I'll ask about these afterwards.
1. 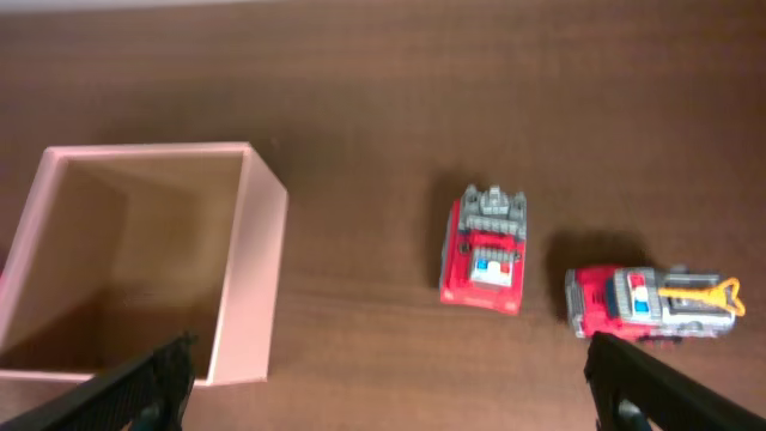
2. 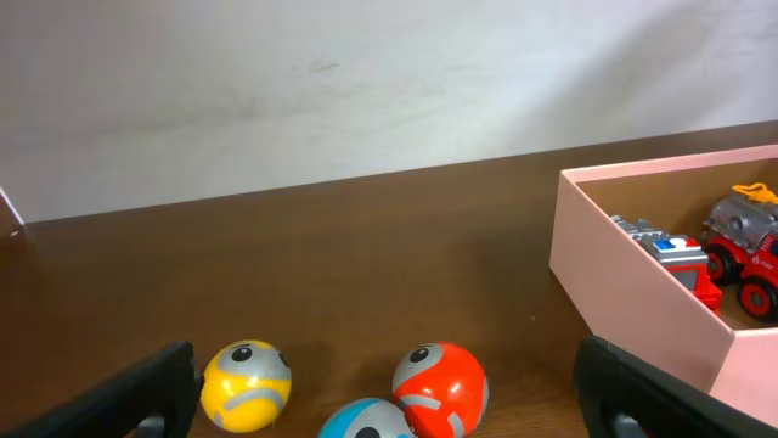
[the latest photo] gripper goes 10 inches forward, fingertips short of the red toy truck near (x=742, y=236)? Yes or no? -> no
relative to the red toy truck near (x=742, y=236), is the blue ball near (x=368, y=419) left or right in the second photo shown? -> left
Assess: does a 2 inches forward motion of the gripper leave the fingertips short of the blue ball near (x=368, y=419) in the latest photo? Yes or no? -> yes
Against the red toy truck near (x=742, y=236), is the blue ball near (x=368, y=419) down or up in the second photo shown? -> down
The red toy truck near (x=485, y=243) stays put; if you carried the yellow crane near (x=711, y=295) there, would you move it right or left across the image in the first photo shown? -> left
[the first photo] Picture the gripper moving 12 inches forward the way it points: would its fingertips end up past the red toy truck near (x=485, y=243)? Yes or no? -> yes
